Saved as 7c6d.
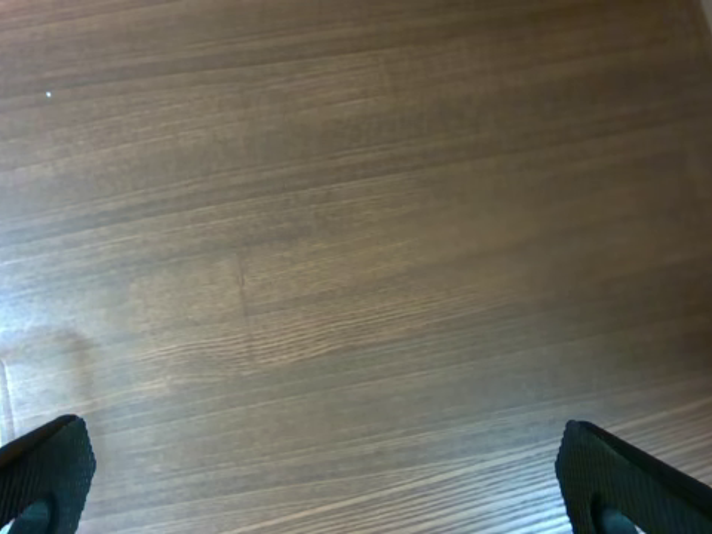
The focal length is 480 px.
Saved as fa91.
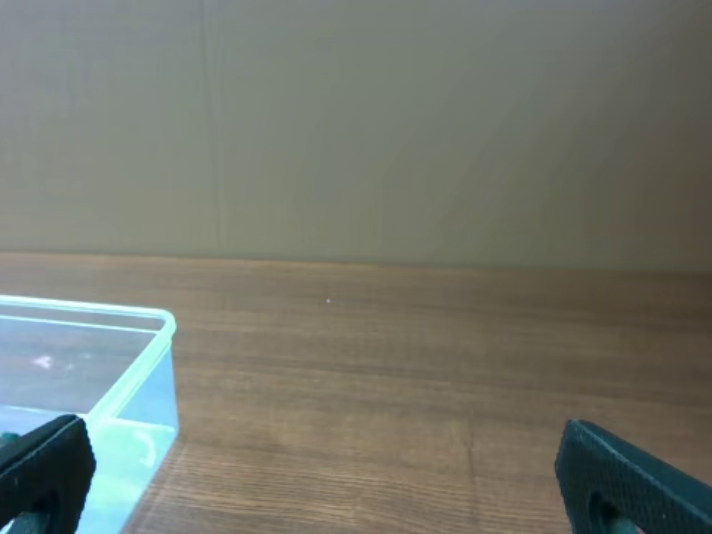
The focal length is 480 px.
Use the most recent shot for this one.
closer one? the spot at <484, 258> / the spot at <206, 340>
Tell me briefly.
The spot at <206, 340>, it seems.

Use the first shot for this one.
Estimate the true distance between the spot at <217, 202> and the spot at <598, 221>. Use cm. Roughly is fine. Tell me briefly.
Best guess: 34 cm.

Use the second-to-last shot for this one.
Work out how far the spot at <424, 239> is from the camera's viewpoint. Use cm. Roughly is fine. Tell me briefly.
Looks like 43 cm.

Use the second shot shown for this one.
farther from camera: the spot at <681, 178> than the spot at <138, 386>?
yep

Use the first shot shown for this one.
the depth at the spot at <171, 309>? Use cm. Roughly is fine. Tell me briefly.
Somewhere near 40 cm.

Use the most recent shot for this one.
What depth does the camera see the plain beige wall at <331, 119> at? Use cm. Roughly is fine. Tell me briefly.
Maybe 57 cm.

